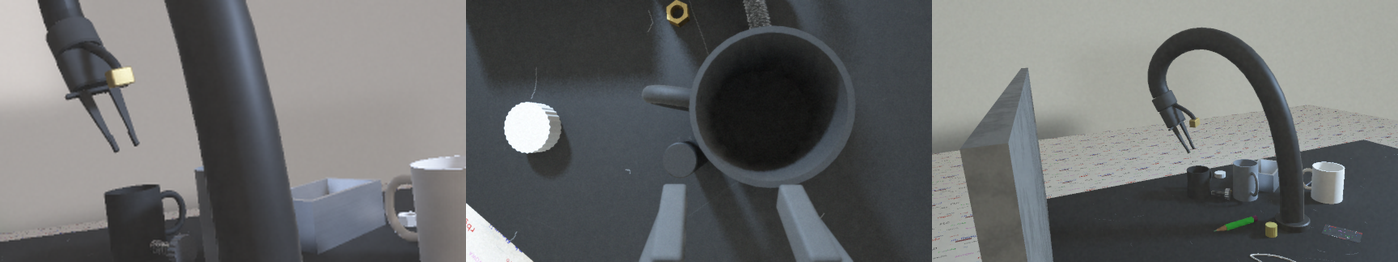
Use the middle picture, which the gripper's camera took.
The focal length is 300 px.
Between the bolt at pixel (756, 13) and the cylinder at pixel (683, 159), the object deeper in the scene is the bolt.
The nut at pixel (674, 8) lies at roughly 230 mm from the camera.
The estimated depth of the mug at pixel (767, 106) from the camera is 219 mm.
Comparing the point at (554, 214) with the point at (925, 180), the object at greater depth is the point at (554, 214).
